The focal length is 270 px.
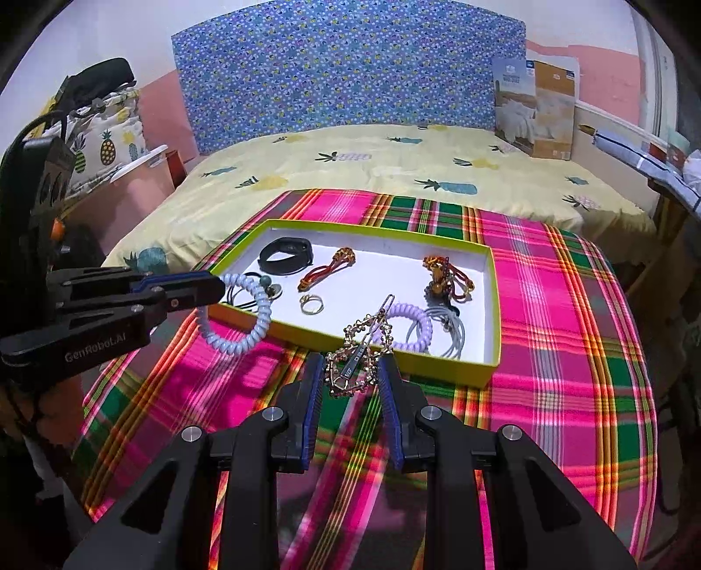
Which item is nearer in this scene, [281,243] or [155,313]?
[155,313]

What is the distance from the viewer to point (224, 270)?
28.3 centimetres

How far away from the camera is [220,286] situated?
0.159 metres

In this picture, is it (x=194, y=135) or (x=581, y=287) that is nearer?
(x=581, y=287)

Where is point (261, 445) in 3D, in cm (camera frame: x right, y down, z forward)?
(-2.4, 4.1, 6.3)

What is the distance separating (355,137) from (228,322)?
1.157m

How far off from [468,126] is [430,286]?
150.1 centimetres

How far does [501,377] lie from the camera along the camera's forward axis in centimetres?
18.7

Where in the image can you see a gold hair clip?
[359, 354]

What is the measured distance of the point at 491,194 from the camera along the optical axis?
605 millimetres

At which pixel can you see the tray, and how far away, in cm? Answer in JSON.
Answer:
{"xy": [492, 307], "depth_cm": 21.2}

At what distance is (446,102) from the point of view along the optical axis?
1.130m

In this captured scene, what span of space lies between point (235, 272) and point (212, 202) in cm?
50.6

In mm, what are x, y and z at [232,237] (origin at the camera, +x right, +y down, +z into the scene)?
(-175, -86, 374)

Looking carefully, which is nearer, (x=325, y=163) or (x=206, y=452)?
(x=206, y=452)

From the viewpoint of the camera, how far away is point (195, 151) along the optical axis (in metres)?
1.212

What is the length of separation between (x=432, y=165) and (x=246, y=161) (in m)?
0.737

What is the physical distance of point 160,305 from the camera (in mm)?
117

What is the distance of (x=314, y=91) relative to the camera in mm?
1086

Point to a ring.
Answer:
(312,303)
